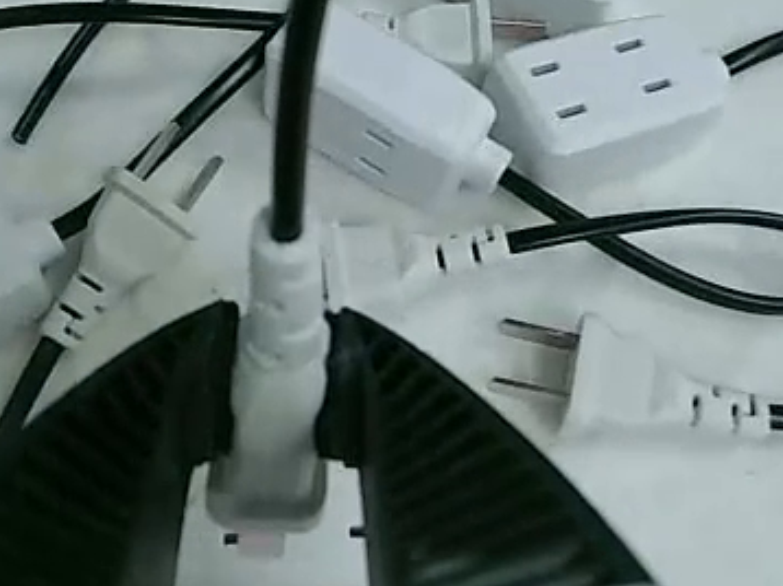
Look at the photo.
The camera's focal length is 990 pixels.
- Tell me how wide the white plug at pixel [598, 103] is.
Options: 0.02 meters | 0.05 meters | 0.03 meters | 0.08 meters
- 0.03 meters
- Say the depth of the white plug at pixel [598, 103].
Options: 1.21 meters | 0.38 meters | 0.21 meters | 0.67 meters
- 0.21 meters
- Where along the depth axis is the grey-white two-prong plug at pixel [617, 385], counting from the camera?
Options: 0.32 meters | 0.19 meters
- 0.19 meters
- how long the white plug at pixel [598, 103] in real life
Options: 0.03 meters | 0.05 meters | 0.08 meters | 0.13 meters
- 0.05 meters
